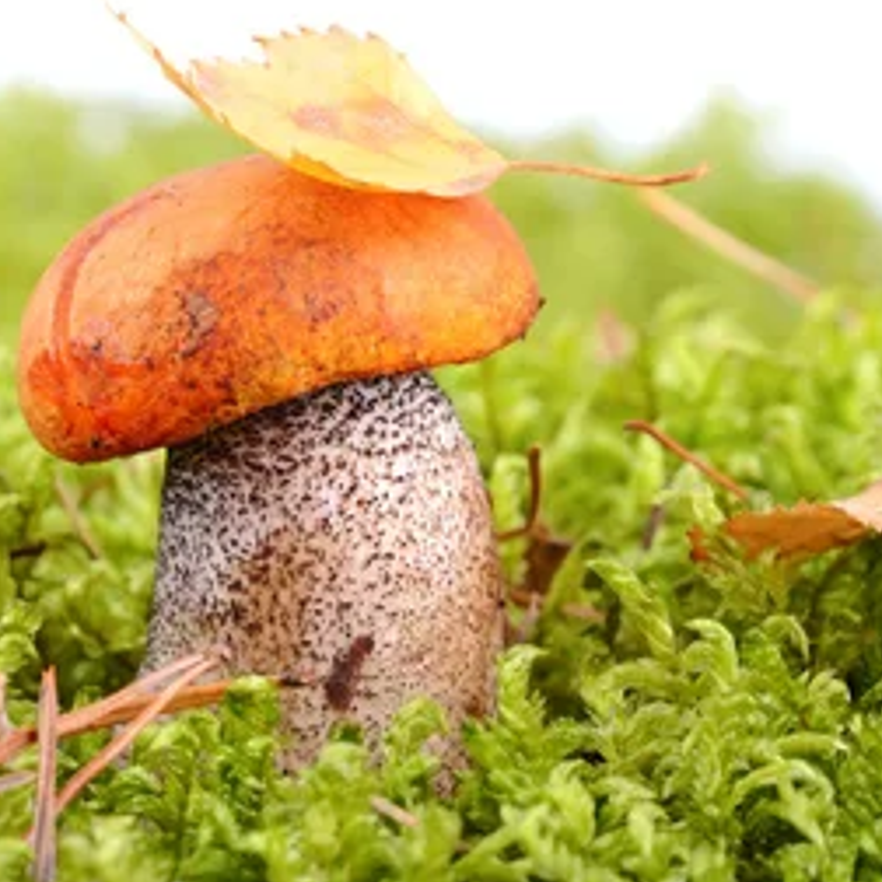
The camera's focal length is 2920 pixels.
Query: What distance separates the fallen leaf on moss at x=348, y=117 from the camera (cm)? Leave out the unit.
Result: 27.6
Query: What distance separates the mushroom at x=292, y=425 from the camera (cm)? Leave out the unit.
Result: 28.8
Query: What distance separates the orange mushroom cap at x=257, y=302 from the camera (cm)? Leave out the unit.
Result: 26.9
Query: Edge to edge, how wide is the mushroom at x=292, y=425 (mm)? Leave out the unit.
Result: 48
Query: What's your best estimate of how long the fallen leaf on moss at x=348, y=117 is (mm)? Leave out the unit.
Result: 57
